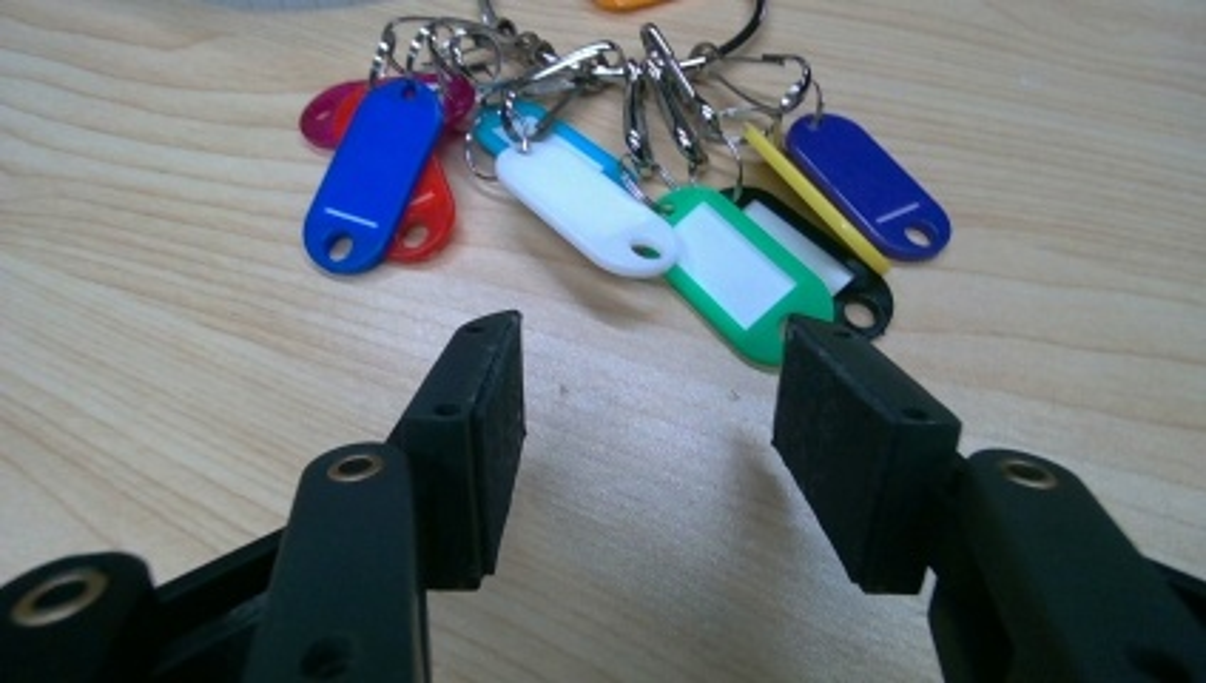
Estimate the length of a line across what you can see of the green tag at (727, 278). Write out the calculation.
Real size ≈ 2.2 cm
Endpoints: (696, 310), (769, 237)
Size in pixels = √((769 − 696)² + (310 − 237)²) = 103 px
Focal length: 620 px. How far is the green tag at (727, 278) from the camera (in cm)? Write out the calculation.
Distance from the camera = focal length × real size ÷ size in pixels = 620 × 2.2 ÷ 103 = 13.2 cm
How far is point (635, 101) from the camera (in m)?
0.155
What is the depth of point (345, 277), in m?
0.136
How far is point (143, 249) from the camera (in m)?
0.140
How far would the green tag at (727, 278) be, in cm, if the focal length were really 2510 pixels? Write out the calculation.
Distance from the camera = focal length × real size ÷ size in pixels = 2510 × 2.2 ÷ 103 = 53.6 cm
